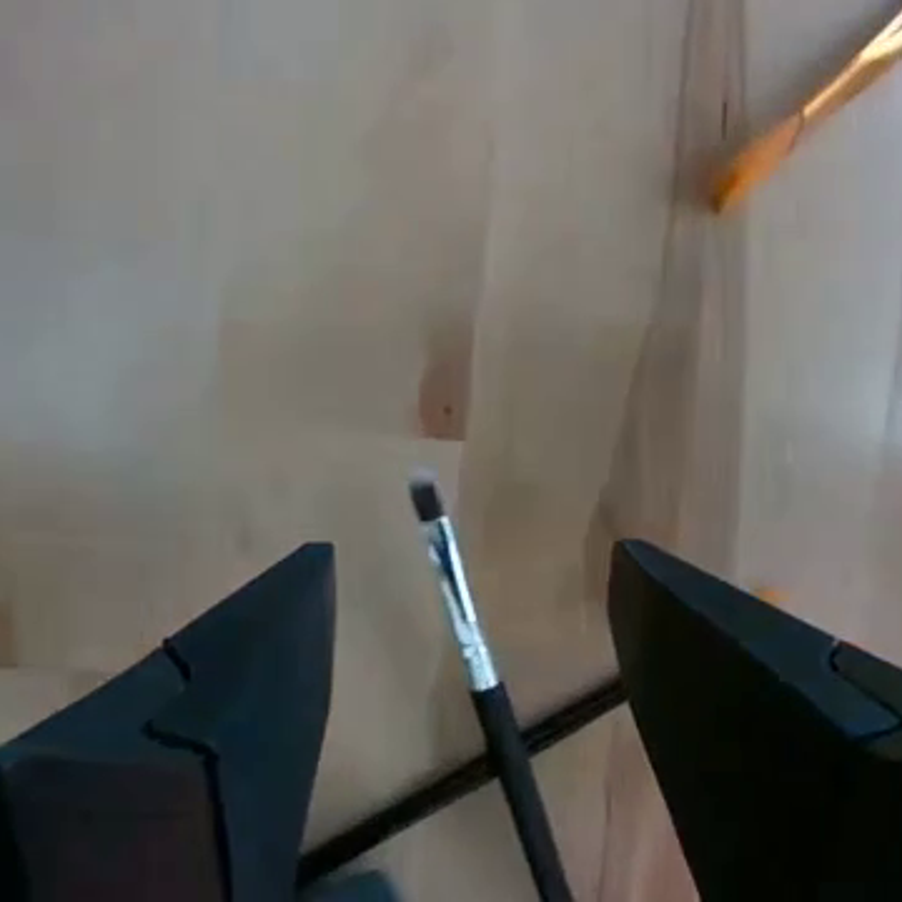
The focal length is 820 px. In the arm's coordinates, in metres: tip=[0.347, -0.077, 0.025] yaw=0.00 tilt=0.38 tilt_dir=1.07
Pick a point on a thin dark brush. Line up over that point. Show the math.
Thin dark brush: at (477, 657)
Going straight down, the gripper lands at: (437, 543)
Offset right in the picture ~ 0.006 m
Offset up in the picture ~ -0.020 m
Picture right, in the arm's axes = (cos(yaw), sin(yaw)) = (cos(0.00), sin(0.00)) = (1.000, 0.000)
Picture up, in the arm's axes = (-sin(yaw), cos(yaw)) = (0.000, 1.000)
Move = offset right * picture right + offset up * picture up = 0.006 * (1.000, 0.000) + (-0.020) * (0.000, 1.000) = (0.006, -0.020) m
Goal = tip + move = (0.347, -0.077) + (0.006, -0.020) = (0.353, -0.097) m
Length of the move = sqrt(0.006**2 + (-0.020)**2) = 0.021 m
Lined up before the move (within 0.02 m)? 0.021 >= 0.02, so no
